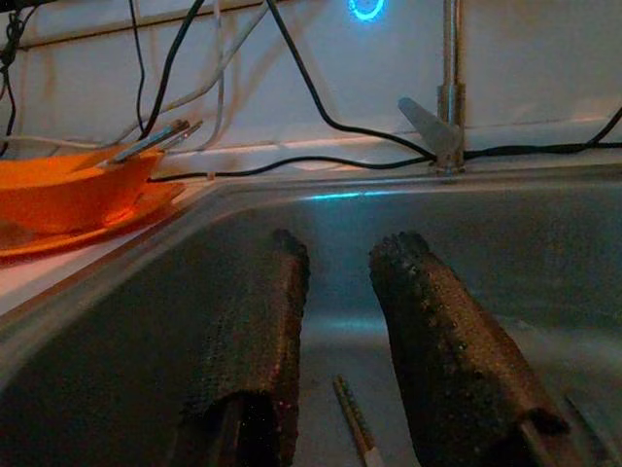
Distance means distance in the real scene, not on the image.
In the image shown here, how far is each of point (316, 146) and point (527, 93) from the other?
243mm

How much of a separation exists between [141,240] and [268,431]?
301 mm

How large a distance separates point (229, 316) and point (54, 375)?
0.191 m

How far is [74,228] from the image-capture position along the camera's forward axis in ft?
1.163

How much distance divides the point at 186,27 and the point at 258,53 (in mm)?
92

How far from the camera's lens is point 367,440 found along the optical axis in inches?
12.50

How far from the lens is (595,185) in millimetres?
341

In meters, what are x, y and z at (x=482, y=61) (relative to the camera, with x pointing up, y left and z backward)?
(0.183, -0.187, -0.415)

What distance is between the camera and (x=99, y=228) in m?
0.356

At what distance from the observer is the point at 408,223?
15.61 inches

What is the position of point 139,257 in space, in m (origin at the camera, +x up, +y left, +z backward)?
(-0.021, 0.132, -0.298)

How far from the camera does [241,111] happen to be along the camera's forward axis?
1.621ft

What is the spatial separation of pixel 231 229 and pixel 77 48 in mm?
351

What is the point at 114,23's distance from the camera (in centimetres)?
46.9

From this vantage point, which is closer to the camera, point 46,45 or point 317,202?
point 317,202

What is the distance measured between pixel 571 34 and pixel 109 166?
464mm

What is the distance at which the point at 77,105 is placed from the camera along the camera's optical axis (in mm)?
535

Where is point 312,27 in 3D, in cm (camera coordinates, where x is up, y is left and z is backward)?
(23.0, -0.3, -43.5)

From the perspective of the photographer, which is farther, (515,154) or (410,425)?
(515,154)

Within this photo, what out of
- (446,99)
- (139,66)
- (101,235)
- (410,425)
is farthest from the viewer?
(139,66)

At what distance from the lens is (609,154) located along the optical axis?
1.297 ft

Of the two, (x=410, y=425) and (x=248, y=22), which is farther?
(x=248, y=22)

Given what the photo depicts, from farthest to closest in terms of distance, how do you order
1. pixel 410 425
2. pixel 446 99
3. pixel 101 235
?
pixel 446 99 > pixel 101 235 > pixel 410 425
